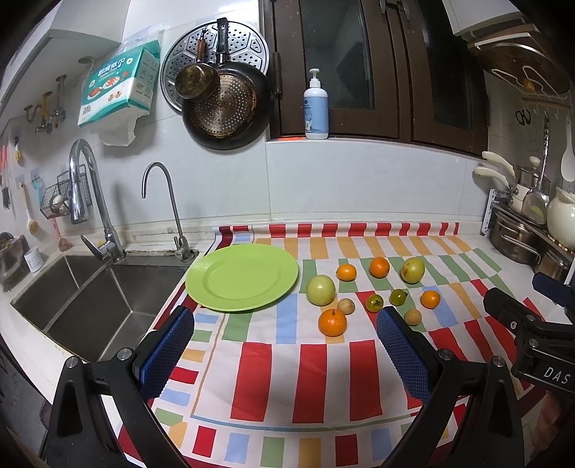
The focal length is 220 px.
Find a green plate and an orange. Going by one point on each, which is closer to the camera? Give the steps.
Green plate: pixel (242, 277), depth ≈ 43.0 cm
Orange: pixel (332, 322), depth ≈ 28.3 cm
Depths: 28.3 < 43.0
Answer: orange
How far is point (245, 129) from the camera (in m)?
0.45
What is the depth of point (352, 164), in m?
0.51
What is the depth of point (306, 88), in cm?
47.9
